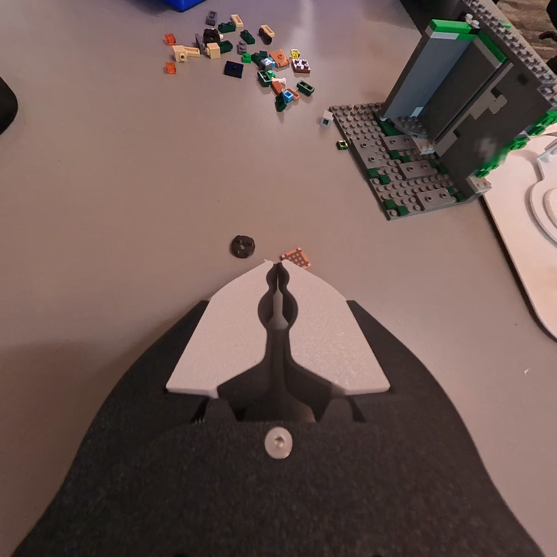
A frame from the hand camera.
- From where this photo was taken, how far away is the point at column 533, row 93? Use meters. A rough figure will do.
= 0.15
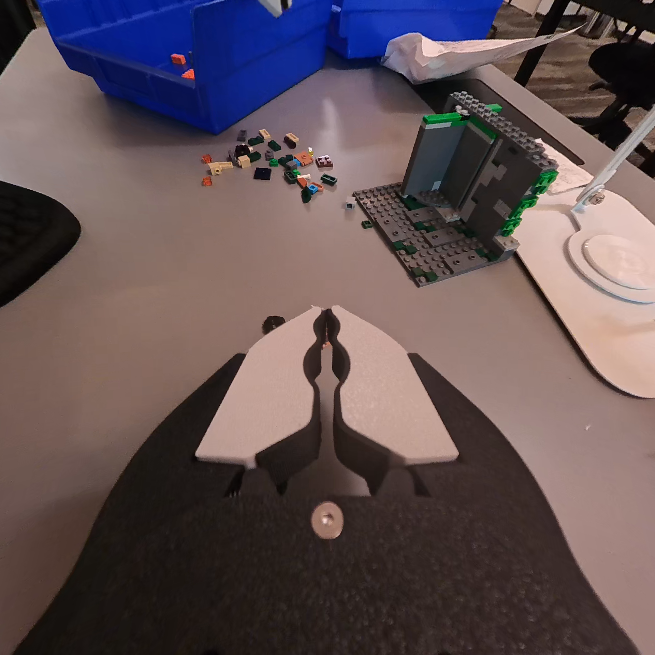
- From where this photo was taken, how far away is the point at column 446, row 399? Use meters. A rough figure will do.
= 0.08
